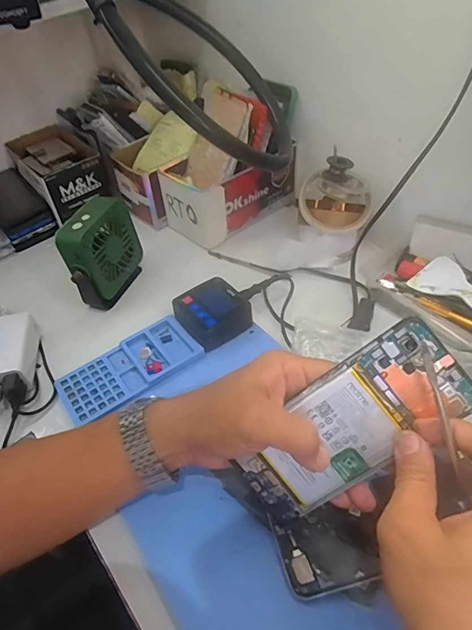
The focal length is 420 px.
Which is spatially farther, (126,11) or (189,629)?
(126,11)

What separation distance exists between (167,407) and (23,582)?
352 mm

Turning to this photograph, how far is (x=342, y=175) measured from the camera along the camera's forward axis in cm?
50.5

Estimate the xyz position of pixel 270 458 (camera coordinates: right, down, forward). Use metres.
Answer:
(0.023, 0.102, 0.302)

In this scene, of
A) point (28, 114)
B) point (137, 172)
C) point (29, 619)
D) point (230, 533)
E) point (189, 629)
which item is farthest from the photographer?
point (28, 114)

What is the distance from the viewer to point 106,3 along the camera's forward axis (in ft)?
1.214

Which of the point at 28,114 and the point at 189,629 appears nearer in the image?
the point at 189,629

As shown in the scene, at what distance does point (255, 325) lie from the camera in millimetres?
476

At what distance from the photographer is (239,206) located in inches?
22.83

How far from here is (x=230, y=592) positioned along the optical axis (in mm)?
302

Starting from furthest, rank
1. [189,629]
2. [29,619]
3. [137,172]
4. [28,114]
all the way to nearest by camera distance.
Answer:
1. [28,114]
2. [137,172]
3. [29,619]
4. [189,629]

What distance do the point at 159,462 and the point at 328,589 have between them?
0.478 ft

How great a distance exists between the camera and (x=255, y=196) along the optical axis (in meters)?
0.589

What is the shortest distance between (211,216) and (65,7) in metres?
0.301

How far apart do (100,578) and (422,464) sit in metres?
0.436

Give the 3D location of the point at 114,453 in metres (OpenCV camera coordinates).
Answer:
(-0.089, 0.101, 0.299)

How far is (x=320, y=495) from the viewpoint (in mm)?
300

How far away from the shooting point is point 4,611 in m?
0.447

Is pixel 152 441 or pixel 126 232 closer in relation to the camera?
pixel 152 441

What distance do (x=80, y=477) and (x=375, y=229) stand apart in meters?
0.419

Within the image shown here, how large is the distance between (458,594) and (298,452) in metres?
0.098

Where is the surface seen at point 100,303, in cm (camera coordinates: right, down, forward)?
(-17.0, -1.3, 51.0)

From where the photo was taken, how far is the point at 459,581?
0.206m
